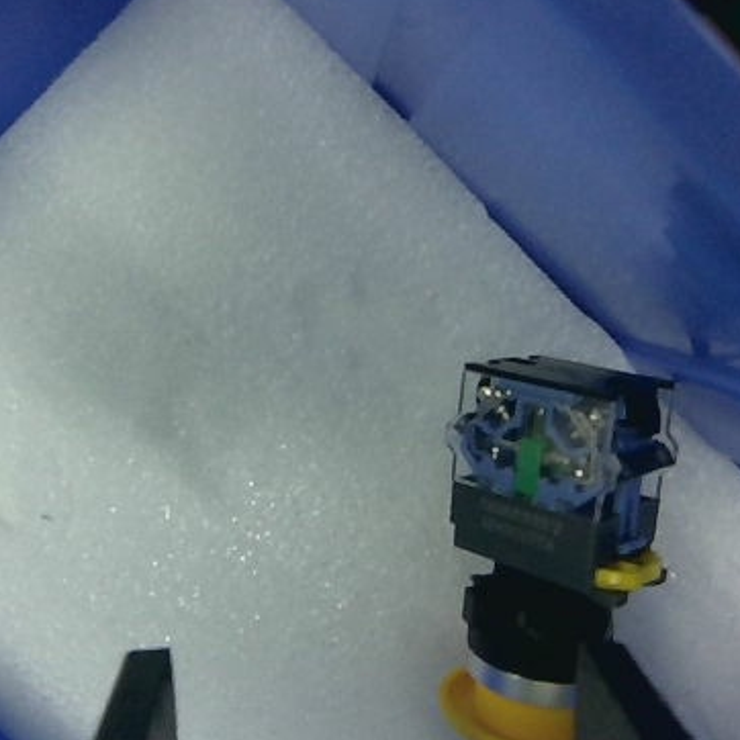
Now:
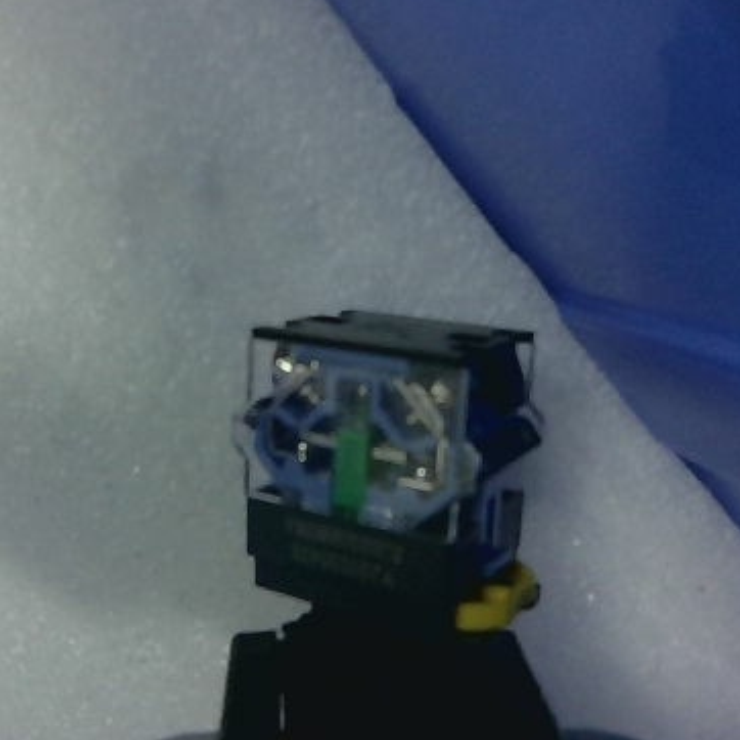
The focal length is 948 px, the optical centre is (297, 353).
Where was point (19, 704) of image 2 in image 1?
[244, 684]
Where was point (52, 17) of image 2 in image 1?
[237, 182]
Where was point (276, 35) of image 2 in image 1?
[397, 178]
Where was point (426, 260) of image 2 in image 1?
[520, 328]
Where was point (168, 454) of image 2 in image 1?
[341, 487]
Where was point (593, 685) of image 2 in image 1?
[684, 645]
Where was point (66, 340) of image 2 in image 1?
[261, 409]
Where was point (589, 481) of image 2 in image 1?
[663, 485]
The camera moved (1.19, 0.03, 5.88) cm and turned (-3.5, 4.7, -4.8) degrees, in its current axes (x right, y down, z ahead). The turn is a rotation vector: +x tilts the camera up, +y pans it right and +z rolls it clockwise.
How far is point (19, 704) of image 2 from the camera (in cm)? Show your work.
In image 1: (244, 684)
Lens distortion: small
Without the rotation = (244, 684) rotated by (3.5, -4.7, 4.8) degrees = (142, 614)
Parallax in x = 142 − 19 = 123 px
Pixels from centre = 142 − 297 = -155 px
Depth = (focal length × move right − pixels from centre × move ahead) / parallax = (948 × 1.19 − (-155) × 5.88) / 123 = (1128.12 − (-911.4)) / 123 = 2039.52 / 123 = 16.6 cm
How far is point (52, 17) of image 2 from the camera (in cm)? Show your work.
In image 1: (237, 182)
Lens distortion: small
Without the rotation = (237, 182) rotated by (3.5, -4.7, 4.8) degrees = (174, 112)
Parallax in x = 174 − 52 = 122 px
Pixels from centre = 174 − 297 = -123 px
Depth = (focal length × move right − pixels from centre × move ahead) / parallax = (948 × 1.19 − (-123) × 5.88) / 122 = (1128.12 − (-723.24)) / 122 = 1851.36 / 122 = 15.2 cm
